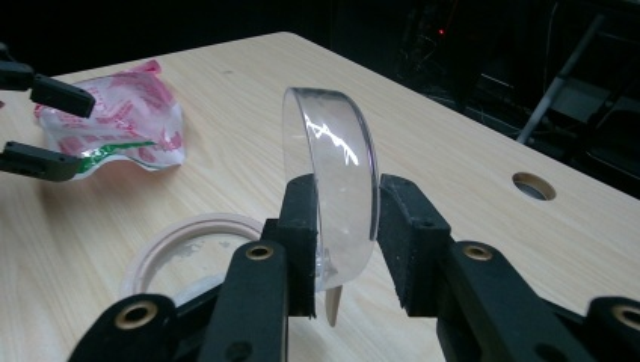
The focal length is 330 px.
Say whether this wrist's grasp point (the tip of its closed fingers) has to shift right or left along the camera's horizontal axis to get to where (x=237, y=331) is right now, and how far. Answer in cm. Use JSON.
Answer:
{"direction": "left", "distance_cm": 2.1}

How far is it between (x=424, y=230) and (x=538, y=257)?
30.4 centimetres

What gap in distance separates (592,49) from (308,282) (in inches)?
65.66

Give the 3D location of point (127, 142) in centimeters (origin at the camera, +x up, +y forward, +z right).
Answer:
(3.3, 27.9, -16.4)

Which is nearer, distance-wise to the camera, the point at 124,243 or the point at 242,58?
the point at 124,243

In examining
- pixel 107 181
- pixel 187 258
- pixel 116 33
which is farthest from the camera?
pixel 116 33

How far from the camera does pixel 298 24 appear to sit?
155.0cm

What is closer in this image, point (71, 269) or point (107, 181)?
point (71, 269)

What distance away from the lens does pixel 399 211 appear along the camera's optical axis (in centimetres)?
8.5

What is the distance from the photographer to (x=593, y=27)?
3.968ft

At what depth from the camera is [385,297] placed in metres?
0.26

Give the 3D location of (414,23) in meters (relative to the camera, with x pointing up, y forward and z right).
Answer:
(0.819, 1.698, 0.494)

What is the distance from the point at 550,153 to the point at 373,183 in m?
1.84

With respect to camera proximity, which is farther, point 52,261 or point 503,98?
point 503,98

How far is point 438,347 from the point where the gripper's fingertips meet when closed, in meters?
0.18

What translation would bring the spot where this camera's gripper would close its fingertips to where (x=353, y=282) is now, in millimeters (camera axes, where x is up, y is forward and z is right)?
(-76, 154, 19)

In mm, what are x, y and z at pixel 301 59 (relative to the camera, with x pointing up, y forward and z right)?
(218, 590, -33)

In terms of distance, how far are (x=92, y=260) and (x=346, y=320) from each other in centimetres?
20.2

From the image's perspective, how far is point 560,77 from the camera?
1341 millimetres

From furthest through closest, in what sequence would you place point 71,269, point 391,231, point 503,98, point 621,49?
point 503,98, point 621,49, point 71,269, point 391,231

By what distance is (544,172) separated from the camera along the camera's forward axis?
16.29 inches

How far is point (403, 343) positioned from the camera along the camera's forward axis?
235 millimetres

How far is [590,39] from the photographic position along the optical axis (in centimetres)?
122.9

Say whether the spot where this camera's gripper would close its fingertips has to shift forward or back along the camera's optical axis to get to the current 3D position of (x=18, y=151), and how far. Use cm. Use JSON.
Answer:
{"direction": "forward", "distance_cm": 9.0}

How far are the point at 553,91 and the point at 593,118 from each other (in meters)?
0.50

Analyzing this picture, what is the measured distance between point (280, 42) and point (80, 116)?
443 mm

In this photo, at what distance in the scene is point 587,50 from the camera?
1.27 metres
